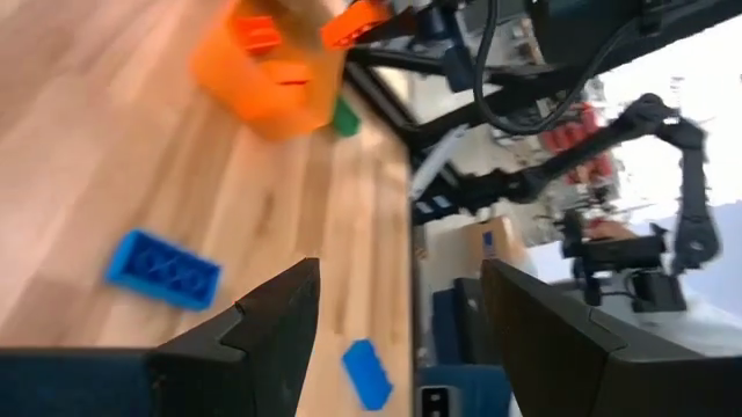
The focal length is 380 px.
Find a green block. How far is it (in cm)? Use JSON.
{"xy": [346, 121], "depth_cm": 50.0}
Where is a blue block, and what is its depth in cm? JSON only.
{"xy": [362, 363], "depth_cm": 40.4}
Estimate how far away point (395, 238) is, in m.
0.55
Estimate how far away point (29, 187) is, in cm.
21.5
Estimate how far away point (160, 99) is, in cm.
30.1
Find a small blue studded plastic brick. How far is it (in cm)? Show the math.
Location: (155, 268)
Opposite edges: (115, 253), (216, 287)
Apparent span = √((216 - 115)² + (287 - 253)²) = 107 px
Actual span ≈ 6.7 cm
Distance = focal length × actual span / apparent span = 380 × 6.7 / 107 = 23.8 cm
